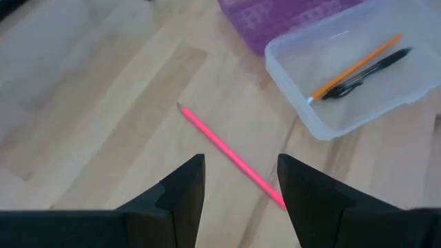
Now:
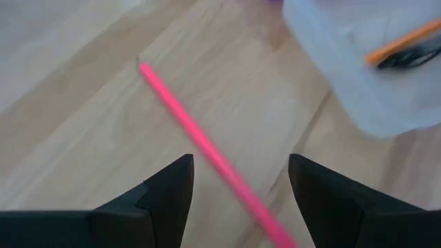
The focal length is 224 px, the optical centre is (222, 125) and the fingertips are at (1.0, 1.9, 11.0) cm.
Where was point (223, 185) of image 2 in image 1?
[243, 175]
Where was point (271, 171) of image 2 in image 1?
[269, 164]
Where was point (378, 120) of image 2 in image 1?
[322, 131]
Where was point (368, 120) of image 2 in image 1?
[317, 132]
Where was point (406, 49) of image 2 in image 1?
[337, 86]
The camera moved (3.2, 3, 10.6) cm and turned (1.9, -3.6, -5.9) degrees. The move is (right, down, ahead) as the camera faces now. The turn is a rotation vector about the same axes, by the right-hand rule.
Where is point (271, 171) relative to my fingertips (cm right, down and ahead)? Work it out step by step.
Same point in image 1: (269, 164)
Lens distortion: small
With the camera's turn undone = (269, 164) rotated by (-1.9, 3.6, 5.9) degrees = (279, 178)
Parallax in x = 279 - 271 = 8 px, too small to triangulate
Estimated depth ≈ 12.8 cm
Right of the camera = (x - centre x) · depth / focal length = (271 - 222) · 12.8 / 224 = 2.8 cm
Down from the camera = (y - centre y) · depth / focal length = (171 - 125) · 12.8 / 224 = 2.6 cm
Offset = (right, down, depth) - fingertips = (2.8, 2.6, 12.8) - (1.0, 1.9, 11.0) = (1.8, 0.7, 1.8) cm
Is that point where the fingertips would close? maybe
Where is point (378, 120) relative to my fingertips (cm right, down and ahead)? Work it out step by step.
Same point in image 1: (322, 131)
Lens distortion: small
With the camera's turn undone = (322, 131) rotated by (-1.9, 3.6, 5.9) degrees = (338, 150)
Parallax in x = 338 - 378 = -40 px
Pixels from centre = 338 - 222 = 116 px
Depth = (focal length · move right - pixels from centre · move ahead) / parallax = (224 · 3.2 - 116 · 10.6) / (-40) = (716.8 - 1229.6) / (-40) = -512.8 / (-40) = 12.8 cm
Right of the camera = (x - centre x) · depth / focal length = (378 - 222) · 12.8 / 224 = 8.9 cm
Down from the camera = (y - centre y) · depth / focal length = (120 - 125) · 12.8 / 224 = -0.3 cm
Offset = (right, down, depth) - fingertips = (8.9, -0.3, 12.8) - (1.0, 1.9, 11.0) = (7.9, -2.2, 1.8) cm
Is that point where the fingertips would close? no
